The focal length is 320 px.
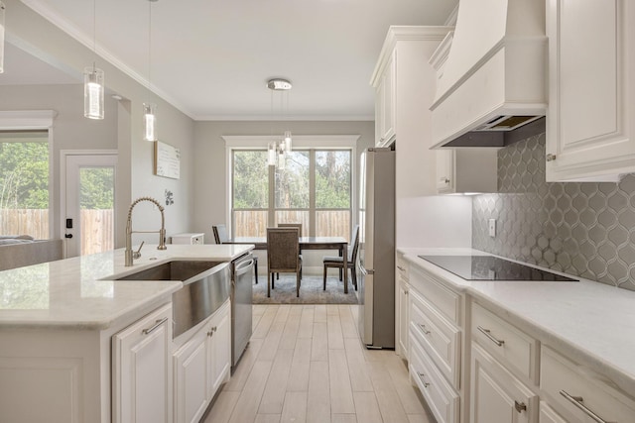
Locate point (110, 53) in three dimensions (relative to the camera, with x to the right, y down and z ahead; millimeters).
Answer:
(-2219, -1693, 3385)

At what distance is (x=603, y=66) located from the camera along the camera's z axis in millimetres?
968

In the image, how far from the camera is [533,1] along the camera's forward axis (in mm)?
1273

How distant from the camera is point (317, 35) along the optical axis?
3051 mm

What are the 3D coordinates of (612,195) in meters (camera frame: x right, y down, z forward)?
(1.24, -0.07, 1.33)

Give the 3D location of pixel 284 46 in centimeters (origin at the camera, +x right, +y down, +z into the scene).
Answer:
(-34, -171, 325)

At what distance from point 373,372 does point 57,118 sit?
17.4ft

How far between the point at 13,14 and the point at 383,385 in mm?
3908

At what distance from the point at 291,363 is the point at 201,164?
14.2 ft

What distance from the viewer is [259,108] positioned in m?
5.29

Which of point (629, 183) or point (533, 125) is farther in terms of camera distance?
point (533, 125)

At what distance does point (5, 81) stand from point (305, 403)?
5670 mm

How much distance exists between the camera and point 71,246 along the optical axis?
4.47 metres

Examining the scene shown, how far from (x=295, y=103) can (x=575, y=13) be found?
425cm

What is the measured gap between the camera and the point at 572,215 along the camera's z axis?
5.05 ft

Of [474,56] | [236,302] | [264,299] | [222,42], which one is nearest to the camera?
[474,56]

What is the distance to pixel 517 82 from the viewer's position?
1.26 m

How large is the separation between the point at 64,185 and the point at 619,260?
5783 mm

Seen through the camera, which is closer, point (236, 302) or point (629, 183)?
point (629, 183)

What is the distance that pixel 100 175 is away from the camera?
451 cm

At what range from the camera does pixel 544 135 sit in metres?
1.74

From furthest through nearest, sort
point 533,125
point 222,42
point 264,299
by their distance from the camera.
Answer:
point 264,299, point 222,42, point 533,125

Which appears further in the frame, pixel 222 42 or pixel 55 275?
pixel 222 42
